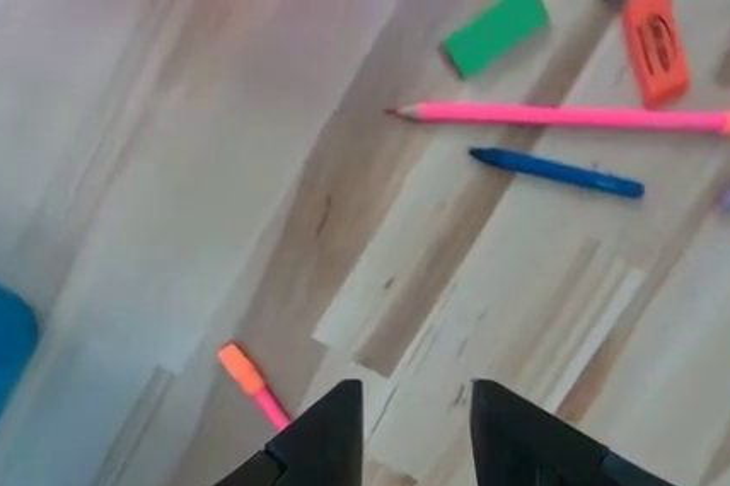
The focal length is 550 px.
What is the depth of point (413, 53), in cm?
24.3
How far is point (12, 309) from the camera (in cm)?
23.5
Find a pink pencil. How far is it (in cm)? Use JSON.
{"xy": [725, 121], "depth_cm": 26.1}
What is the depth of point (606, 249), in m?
0.27
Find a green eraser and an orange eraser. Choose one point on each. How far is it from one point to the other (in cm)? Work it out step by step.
Green eraser: pixel (483, 28), depth ≈ 24.2 cm
Orange eraser: pixel (657, 58), depth ≈ 25.3 cm
Offset in the image plane ≈ 8.3 cm
Depth offset = 25.3 - 24.2 = 1.1 cm
Distance = √(offset in the image plane² + depth offset²) = √(8.3² + 1.1²) = 8.4 cm
